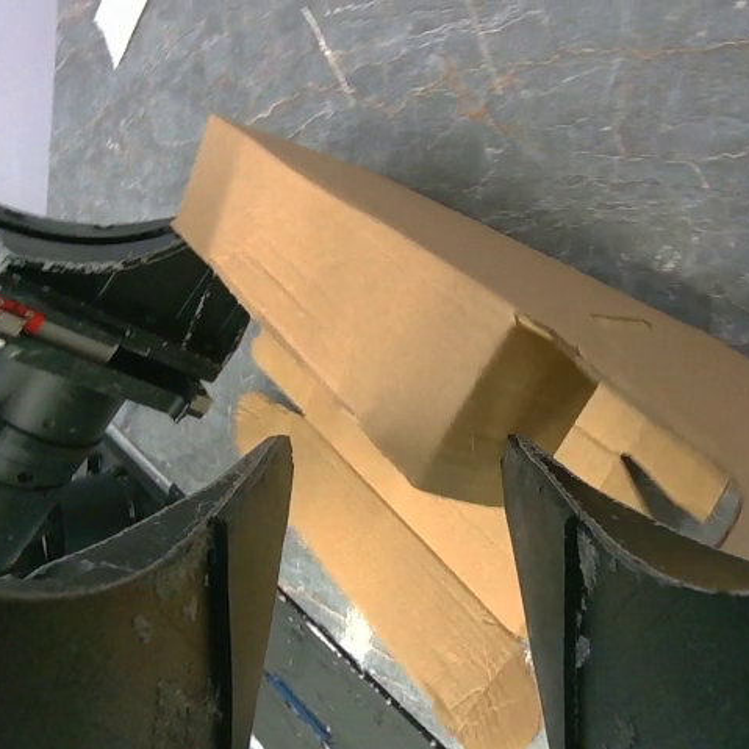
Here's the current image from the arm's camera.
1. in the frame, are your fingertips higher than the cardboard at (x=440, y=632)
Yep.
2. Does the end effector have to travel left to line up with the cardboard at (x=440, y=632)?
Nope.
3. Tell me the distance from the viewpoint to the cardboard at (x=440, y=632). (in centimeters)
29.8 centimetres.
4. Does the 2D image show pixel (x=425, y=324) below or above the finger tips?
Above.
